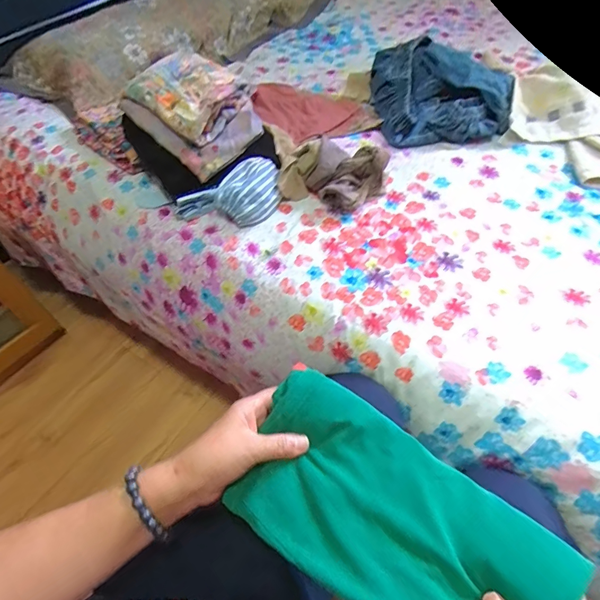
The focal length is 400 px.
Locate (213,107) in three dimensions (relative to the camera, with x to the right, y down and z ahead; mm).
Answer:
(-141, -314, 649)

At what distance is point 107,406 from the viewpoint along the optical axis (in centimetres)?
101.5

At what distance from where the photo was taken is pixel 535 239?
2.040 ft

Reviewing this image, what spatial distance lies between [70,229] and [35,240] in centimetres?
18.6

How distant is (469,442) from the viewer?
19.84 inches

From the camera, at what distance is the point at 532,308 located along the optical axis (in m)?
0.55

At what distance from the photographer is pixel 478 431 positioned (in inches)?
19.63

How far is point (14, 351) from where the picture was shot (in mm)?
1047

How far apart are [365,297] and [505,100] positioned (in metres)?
0.49

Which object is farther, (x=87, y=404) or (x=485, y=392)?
(x=87, y=404)

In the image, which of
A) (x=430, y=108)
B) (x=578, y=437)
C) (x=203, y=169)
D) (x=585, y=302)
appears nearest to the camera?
(x=578, y=437)

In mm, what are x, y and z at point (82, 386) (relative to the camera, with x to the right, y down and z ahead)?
(-581, 231, 1059)

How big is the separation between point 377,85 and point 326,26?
0.39 metres

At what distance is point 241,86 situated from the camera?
66.3 centimetres

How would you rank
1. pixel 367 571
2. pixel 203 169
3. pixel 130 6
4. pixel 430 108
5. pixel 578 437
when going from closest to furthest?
pixel 367 571 < pixel 578 437 < pixel 203 169 < pixel 430 108 < pixel 130 6

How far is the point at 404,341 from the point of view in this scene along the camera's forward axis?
54.7 cm

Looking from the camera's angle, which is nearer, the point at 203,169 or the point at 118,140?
the point at 203,169

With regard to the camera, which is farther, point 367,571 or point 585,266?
point 585,266

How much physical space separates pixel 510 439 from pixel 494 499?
0.18m

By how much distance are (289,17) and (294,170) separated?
0.71 metres

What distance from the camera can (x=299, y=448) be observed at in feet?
1.21

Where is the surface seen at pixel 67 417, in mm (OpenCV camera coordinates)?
(-586, 297, 1000)

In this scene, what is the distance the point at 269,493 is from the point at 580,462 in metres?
0.36
